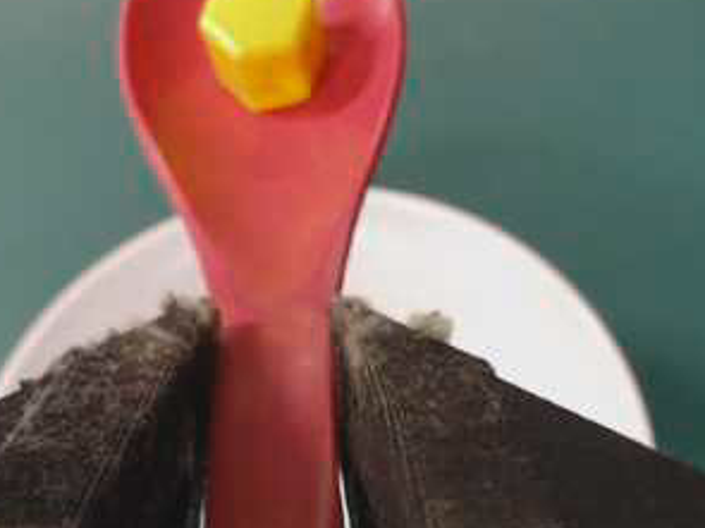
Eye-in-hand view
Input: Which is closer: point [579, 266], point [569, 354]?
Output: point [569, 354]
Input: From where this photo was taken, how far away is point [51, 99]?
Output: 483 mm
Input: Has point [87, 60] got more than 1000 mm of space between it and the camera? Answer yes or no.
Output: no
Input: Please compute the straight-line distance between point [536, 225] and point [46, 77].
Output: 162 mm
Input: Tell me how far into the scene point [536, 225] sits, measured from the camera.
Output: 443 mm
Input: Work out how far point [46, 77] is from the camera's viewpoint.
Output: 488 mm
